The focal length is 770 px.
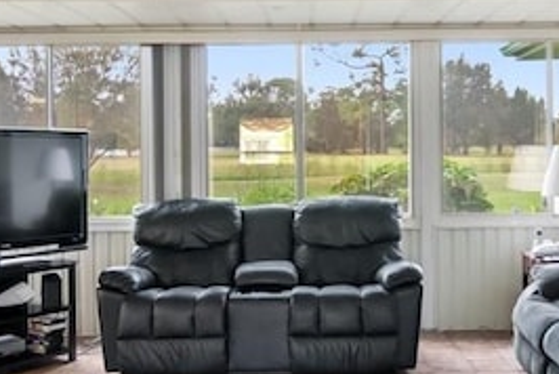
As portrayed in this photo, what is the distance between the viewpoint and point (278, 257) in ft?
16.7

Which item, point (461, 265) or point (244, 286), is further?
point (461, 265)

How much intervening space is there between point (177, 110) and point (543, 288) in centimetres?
281

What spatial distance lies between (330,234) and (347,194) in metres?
0.78

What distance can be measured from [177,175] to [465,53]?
2.30 meters

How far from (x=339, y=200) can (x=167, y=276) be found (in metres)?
1.22

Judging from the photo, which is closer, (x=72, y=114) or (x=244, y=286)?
(x=244, y=286)

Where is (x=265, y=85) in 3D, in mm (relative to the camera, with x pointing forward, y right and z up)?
(5678, -99, 761)

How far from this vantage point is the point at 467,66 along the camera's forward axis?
18.4 feet

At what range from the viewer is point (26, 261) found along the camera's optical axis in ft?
15.9

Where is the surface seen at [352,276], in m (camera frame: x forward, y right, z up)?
(4.92, 0.47, -0.57)

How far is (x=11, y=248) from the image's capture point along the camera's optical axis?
482 centimetres

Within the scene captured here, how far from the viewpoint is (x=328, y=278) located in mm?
4922

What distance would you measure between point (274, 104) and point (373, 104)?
0.73 meters

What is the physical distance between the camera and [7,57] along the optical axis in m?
5.68

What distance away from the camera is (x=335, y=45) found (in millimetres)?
5621

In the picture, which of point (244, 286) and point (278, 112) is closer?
point (244, 286)

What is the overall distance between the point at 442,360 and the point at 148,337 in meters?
1.83

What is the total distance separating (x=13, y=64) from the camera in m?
5.68

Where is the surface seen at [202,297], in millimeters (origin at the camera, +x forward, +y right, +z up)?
(4484, -439, -631)

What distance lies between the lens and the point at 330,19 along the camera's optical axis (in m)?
5.25
